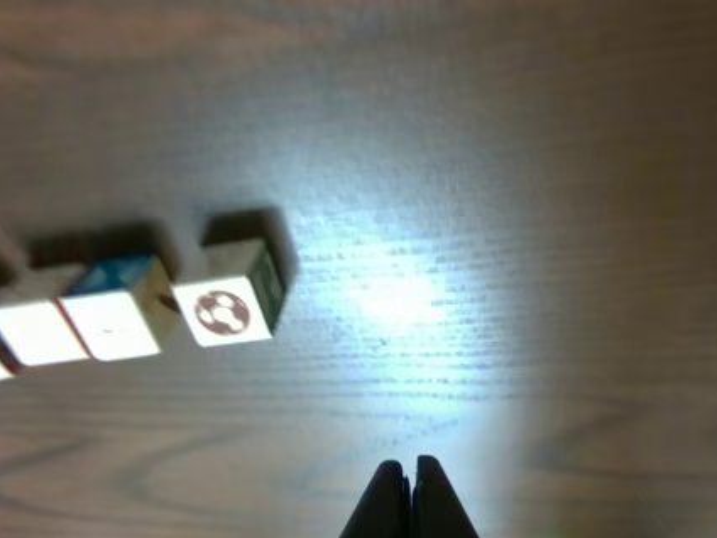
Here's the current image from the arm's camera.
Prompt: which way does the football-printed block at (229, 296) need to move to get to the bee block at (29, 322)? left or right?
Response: left

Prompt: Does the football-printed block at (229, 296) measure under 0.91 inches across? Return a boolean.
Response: false

